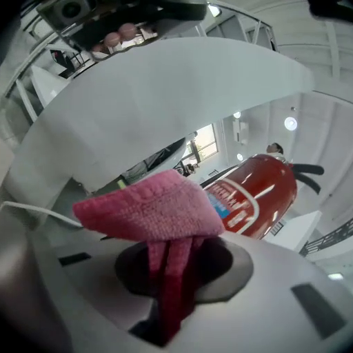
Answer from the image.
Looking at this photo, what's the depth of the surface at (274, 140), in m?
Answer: 3.70 meters
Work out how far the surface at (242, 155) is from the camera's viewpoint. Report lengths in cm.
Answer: 627 centimeters
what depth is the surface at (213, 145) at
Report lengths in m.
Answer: 7.19 meters
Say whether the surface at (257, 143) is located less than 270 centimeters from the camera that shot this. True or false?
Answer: false
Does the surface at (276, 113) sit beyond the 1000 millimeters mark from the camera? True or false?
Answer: true
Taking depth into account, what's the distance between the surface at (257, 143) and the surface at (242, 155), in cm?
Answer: 159 centimeters
